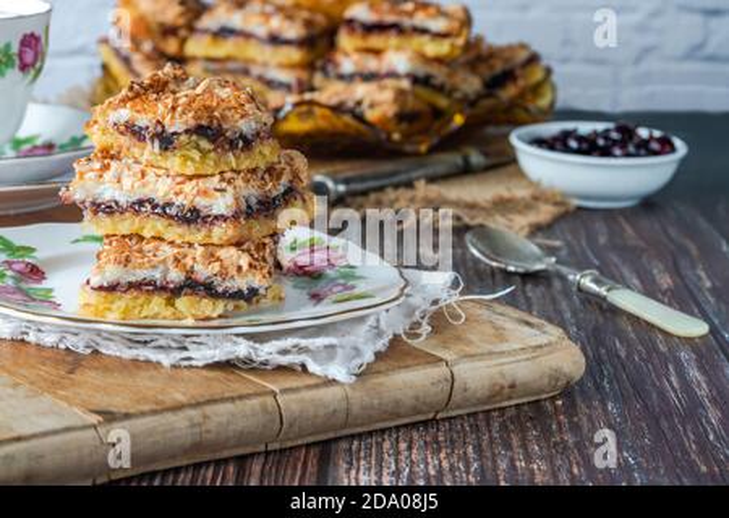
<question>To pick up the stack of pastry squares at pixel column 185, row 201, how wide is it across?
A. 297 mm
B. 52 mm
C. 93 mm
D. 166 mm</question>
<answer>C. 93 mm</answer>
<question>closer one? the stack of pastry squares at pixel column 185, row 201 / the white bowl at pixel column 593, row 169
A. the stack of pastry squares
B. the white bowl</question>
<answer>A. the stack of pastry squares</answer>
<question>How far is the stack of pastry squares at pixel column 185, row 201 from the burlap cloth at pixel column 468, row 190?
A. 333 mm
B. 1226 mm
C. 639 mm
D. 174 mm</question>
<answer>A. 333 mm</answer>
